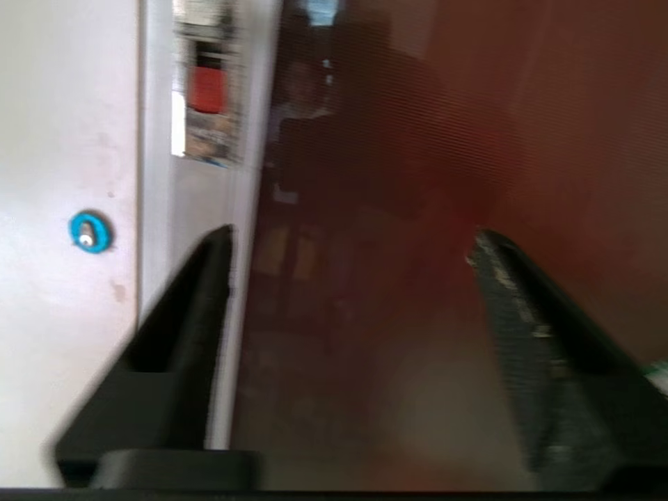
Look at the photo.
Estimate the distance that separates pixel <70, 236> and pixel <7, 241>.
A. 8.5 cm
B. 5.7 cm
A
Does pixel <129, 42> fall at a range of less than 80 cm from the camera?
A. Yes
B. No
A
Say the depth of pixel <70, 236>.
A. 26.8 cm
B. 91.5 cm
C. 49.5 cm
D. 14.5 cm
C
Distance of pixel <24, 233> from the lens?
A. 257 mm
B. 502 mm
B
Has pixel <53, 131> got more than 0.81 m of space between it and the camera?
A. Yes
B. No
B
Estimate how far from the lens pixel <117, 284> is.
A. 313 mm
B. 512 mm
B
